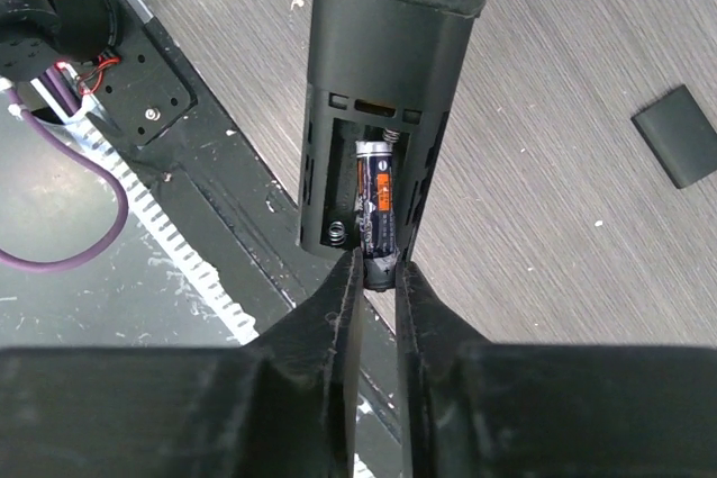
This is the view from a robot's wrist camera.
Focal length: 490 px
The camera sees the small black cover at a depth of 33.0 cm.
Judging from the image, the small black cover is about 6.1 cm long.
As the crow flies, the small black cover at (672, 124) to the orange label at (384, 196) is 27.7 cm.
